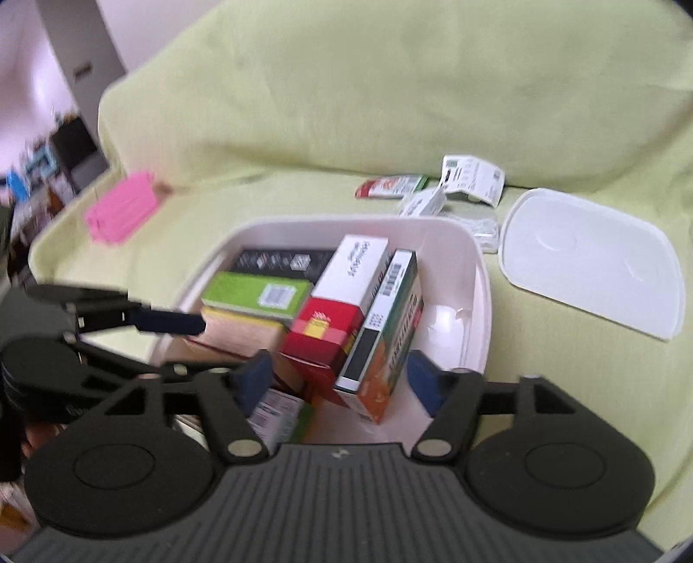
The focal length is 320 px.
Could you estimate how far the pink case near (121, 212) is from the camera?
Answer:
77.9 centimetres
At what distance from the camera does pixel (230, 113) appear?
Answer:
66.0 centimetres
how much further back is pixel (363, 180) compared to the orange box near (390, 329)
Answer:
35.7 centimetres
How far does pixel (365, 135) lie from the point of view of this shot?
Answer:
54.0 centimetres
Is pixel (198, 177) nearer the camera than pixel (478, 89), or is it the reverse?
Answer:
Pixel (478, 89)
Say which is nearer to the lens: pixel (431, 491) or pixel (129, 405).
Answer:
Pixel (431, 491)
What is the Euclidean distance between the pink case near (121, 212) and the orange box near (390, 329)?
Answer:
88.6 centimetres
